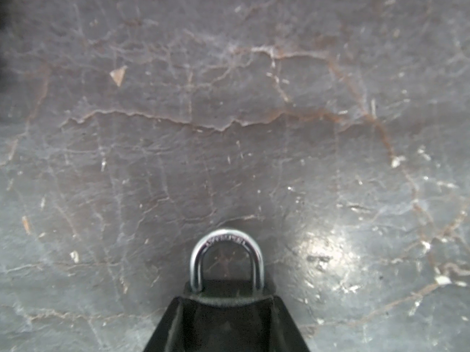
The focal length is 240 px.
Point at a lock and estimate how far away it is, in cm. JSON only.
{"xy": [225, 339], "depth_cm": 7.8}
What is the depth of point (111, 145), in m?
0.086
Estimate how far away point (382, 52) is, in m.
0.076
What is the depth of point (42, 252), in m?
0.097
